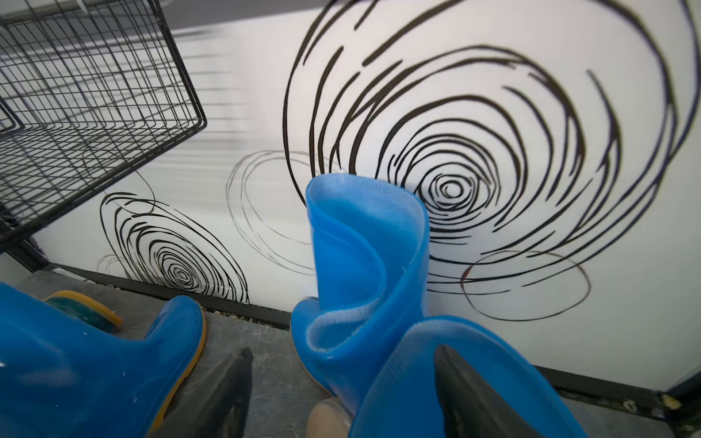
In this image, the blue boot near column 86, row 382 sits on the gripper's left.
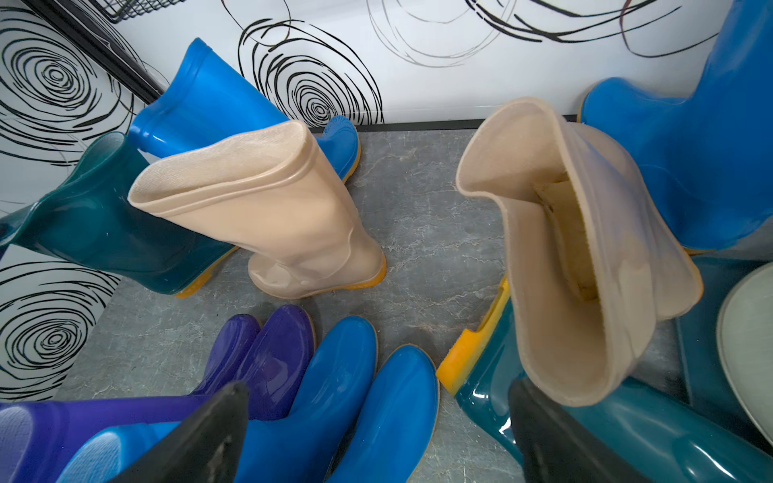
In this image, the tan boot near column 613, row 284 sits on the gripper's right.
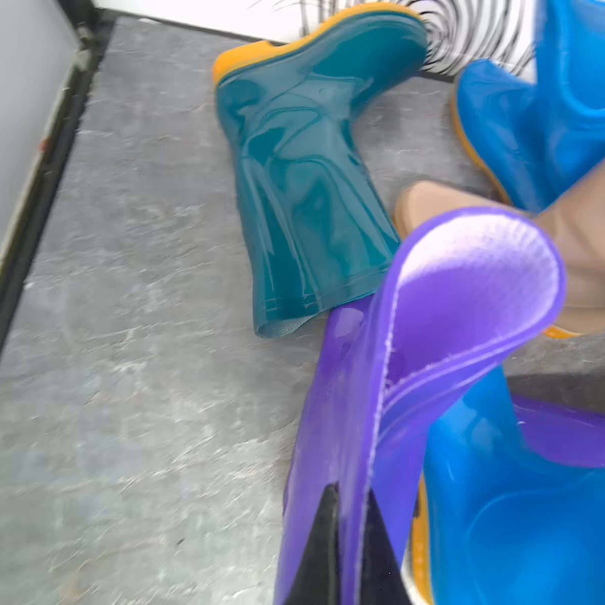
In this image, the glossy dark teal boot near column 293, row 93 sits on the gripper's left.
